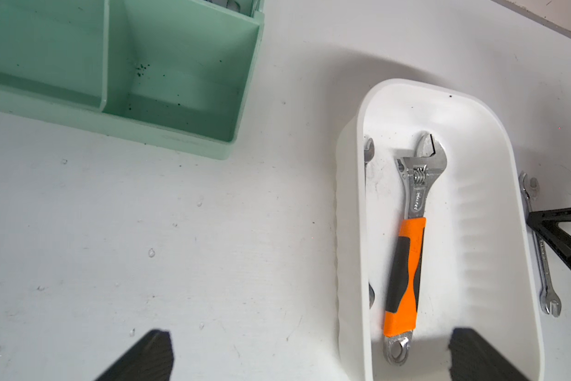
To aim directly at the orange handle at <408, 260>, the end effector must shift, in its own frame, down.
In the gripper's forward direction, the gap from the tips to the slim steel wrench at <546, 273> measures 0.207 m.
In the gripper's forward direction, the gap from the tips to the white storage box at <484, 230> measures 0.175 m.
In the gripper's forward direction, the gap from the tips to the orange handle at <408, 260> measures 0.155 m.
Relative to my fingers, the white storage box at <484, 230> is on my right.
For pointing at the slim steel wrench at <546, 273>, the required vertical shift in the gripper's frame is down.
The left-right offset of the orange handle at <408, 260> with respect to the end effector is 0.088 m right.
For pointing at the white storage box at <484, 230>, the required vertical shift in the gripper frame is down.
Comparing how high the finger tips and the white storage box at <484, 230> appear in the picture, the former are lower.
